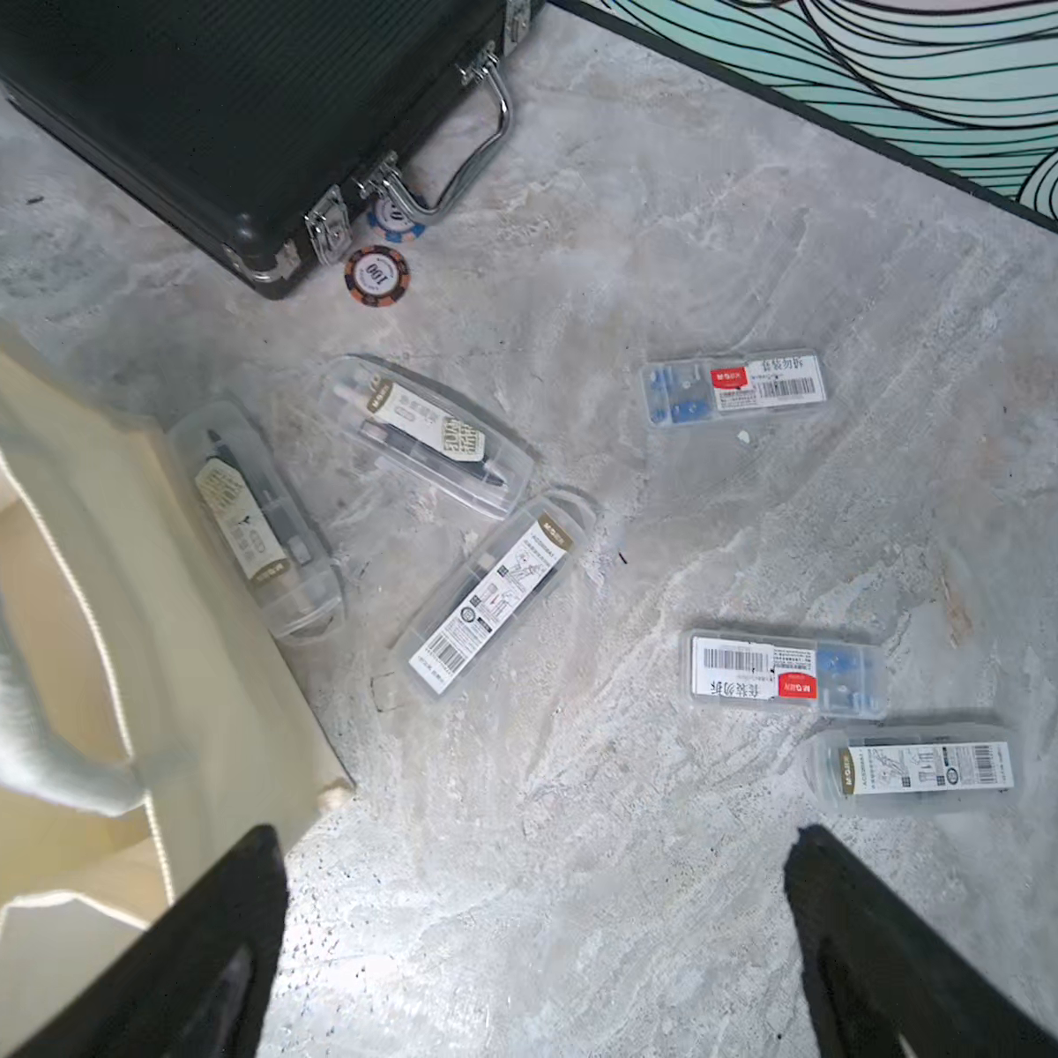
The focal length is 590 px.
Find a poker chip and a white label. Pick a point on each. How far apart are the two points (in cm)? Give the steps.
Poker chip: pixel (377, 273), depth ≈ 38.5 cm
White label: pixel (506, 585), depth ≈ 34.1 cm
Offset across the image ≈ 20.3 cm
Depth offset = 38.5 - 34.1 = 4.4 cm
Distance = √(offset across the image² + depth offset²) = √(20.3² + 4.4²) = 20.8 cm
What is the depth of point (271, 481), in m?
0.339
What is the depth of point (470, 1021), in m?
0.312
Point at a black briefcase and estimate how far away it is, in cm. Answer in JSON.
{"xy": [248, 112], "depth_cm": 32.5}
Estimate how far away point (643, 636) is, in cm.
36.8
